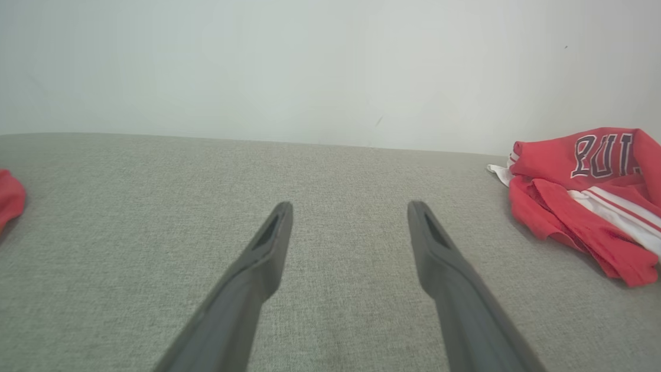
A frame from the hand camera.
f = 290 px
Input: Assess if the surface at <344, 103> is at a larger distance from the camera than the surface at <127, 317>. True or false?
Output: True.
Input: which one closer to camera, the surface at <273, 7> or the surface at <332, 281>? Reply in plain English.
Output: When the surface at <273, 7> and the surface at <332, 281> are compared by distance to the camera, the closer is the surface at <332, 281>.
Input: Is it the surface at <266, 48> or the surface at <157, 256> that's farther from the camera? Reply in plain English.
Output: Of the surface at <266, 48> and the surface at <157, 256>, the one sitting further away is the surface at <266, 48>.
